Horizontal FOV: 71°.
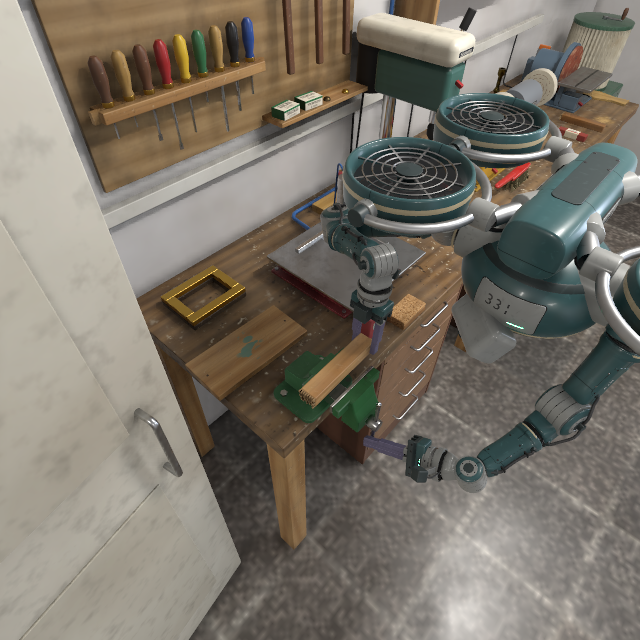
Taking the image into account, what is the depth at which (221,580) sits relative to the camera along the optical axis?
59.08 inches

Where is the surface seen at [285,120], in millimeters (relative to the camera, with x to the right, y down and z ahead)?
(-99, -573, 1287)

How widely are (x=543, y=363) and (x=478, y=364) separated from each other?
0.332 m

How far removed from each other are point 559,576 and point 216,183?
1.785 m

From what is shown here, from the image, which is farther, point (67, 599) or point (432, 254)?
point (432, 254)

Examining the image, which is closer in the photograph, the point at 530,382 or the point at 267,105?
the point at 267,105

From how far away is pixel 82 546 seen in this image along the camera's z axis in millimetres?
769

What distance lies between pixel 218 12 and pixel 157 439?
0.977 m

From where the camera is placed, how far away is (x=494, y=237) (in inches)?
33.37

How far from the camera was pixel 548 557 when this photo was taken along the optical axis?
1.646 meters

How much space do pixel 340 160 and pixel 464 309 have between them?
1049 mm

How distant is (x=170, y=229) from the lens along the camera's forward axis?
1289 millimetres

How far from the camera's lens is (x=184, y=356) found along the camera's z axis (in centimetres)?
117.2

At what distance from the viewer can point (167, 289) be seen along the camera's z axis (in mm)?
1344

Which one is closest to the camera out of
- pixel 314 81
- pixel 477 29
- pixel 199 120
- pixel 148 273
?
pixel 199 120

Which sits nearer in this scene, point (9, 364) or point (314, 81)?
point (9, 364)

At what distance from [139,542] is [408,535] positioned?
3.622 feet

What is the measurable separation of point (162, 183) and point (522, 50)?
7.667 ft

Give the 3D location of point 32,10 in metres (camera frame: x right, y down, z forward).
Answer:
(-0.520, -0.559, 0.809)

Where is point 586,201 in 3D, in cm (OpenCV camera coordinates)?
(43.2, -19.2, 72.6)

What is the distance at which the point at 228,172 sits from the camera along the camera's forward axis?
1345mm

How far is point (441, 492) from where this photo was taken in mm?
1805

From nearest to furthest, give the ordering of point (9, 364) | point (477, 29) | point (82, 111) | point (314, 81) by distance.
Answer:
point (9, 364) → point (82, 111) → point (314, 81) → point (477, 29)
